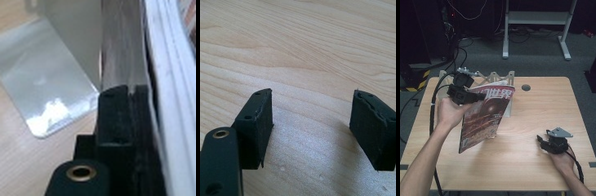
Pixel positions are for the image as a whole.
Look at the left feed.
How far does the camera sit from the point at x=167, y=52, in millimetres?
81

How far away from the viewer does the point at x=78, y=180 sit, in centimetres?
7.3

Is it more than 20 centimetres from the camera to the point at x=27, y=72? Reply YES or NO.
YES

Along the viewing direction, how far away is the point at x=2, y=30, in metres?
0.418

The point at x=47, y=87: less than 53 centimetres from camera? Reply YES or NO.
YES

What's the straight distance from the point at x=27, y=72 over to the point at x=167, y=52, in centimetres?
33.1

